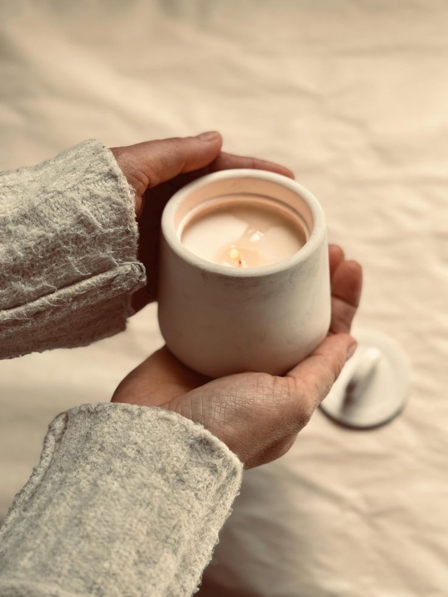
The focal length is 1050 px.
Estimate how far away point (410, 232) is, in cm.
71.0
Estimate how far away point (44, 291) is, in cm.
51.3
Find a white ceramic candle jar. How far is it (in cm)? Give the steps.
Position in the image: (238, 275)
Edges: (240, 370), (246, 169)
Apparent size = sqrt((246 - 240)^2 + (370 - 169)^2) = 201 px
Actual size: about 10.0 cm
Distance from the camera = focal length * actual size / apparent size = 1050 * 10.0 / 201 = 52.2 cm
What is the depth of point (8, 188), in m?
0.513
